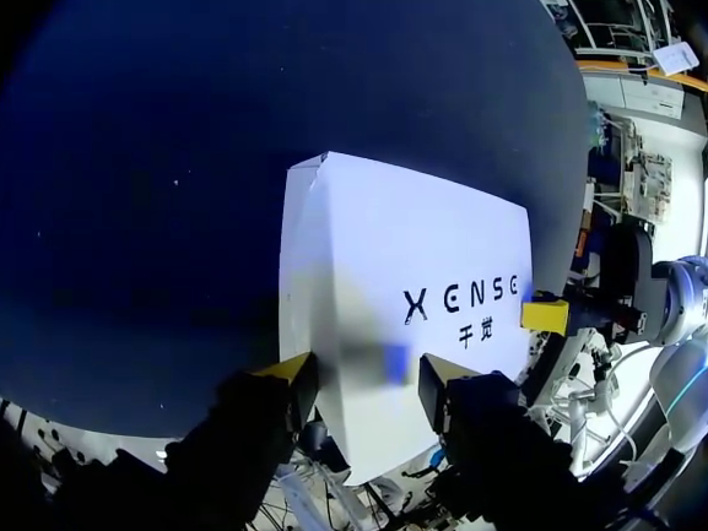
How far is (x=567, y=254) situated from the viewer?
425mm

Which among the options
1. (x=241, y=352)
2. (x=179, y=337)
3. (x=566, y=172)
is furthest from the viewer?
(x=566, y=172)

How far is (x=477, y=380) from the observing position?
68 millimetres

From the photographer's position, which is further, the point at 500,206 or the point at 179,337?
the point at 500,206

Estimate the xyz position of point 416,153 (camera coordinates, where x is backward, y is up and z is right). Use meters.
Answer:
(-0.163, 0.077, 0.042)

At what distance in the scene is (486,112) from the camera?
0.18m

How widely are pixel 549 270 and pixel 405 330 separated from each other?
0.42 meters

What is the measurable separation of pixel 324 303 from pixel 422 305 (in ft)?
0.14

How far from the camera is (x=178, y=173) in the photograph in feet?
0.33

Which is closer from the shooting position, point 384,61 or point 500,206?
point 384,61

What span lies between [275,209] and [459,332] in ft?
0.38

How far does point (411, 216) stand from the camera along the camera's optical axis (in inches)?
4.26

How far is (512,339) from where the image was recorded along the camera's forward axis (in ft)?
0.54

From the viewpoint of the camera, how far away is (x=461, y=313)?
12.5 cm

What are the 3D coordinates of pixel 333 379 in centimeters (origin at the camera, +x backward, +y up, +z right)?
(-9.5, -4.5, -0.9)

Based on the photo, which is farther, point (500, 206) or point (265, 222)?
point (500, 206)

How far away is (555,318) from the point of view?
14.6 centimetres

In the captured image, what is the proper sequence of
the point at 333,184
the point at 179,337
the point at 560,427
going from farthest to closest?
the point at 560,427
the point at 179,337
the point at 333,184

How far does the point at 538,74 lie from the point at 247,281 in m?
0.43

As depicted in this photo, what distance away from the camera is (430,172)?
17.4 centimetres

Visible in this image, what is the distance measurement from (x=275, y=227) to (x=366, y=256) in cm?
6.3

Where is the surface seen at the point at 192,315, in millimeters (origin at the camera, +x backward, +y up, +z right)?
(-123, -28, -91)

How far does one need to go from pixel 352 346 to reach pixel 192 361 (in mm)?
109
